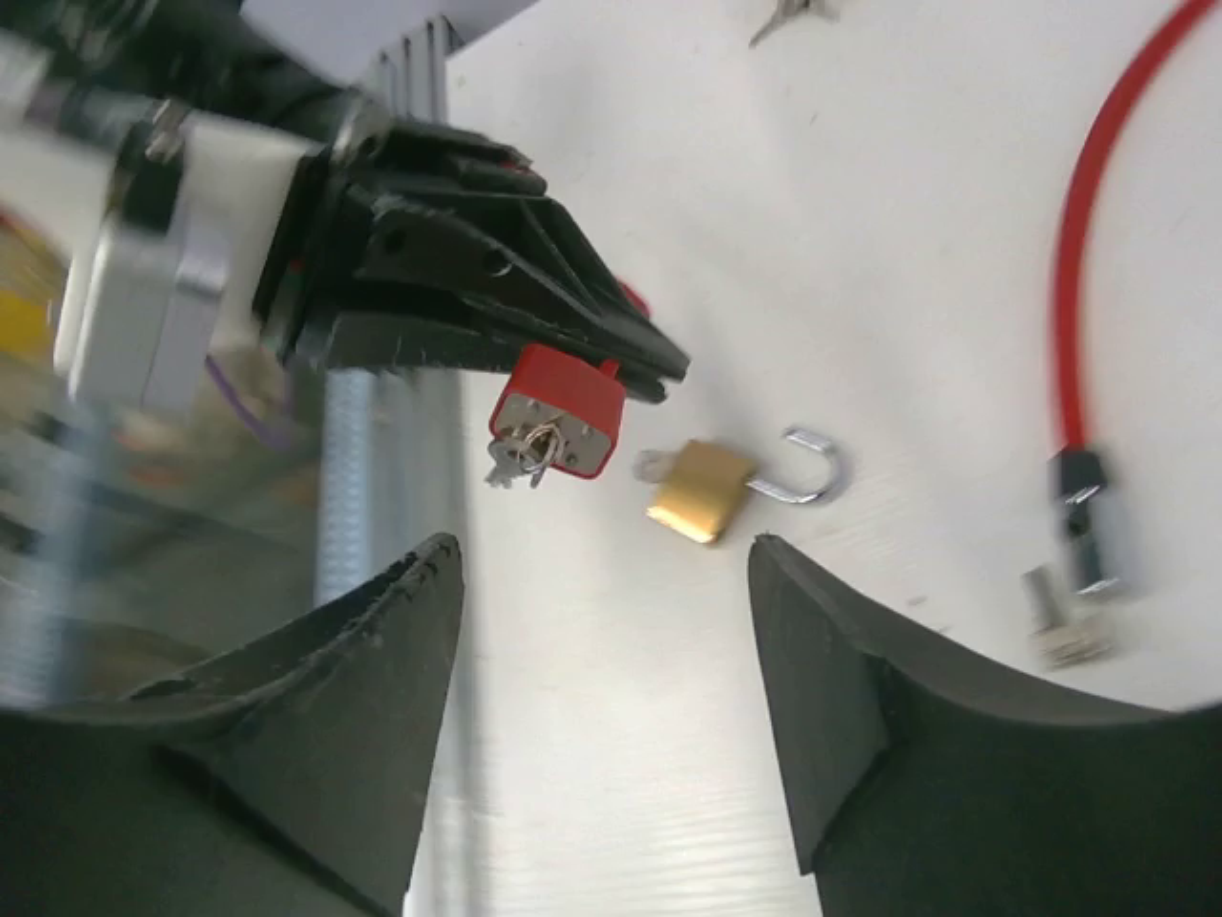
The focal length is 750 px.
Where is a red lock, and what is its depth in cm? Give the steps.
Position in the image: (554, 386)
Endpoints: (511, 379), (617, 431)
Size in the image = √((617 − 511)² + (431 − 379)²) = 118 px
Real size ≈ 3.1 cm
Distance from the camera = focal length × real size ÷ size in the image = 750 × 3.1 ÷ 118 = 19.7 cm
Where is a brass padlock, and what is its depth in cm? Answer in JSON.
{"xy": [707, 478], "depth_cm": 37.9}
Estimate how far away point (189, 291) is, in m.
0.15
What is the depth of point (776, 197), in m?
0.45
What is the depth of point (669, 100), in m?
0.52
